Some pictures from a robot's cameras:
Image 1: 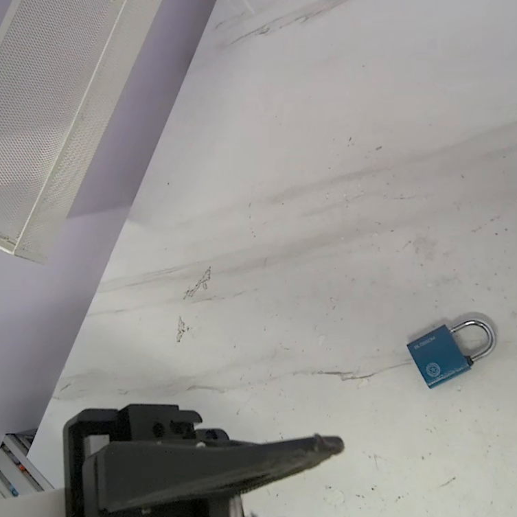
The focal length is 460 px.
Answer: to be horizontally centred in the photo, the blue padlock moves left.
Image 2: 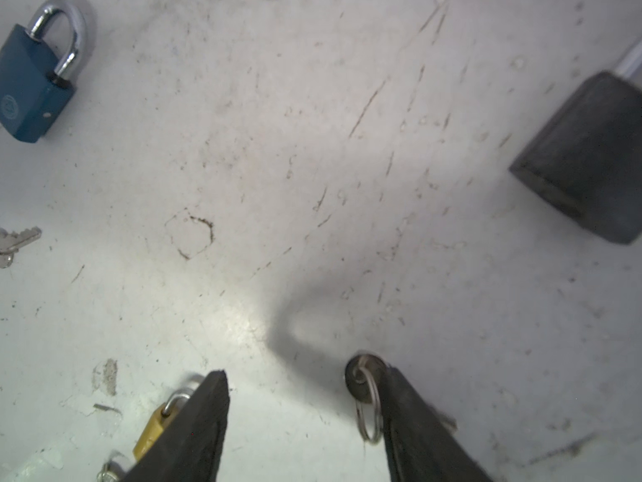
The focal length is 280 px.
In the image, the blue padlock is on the left.
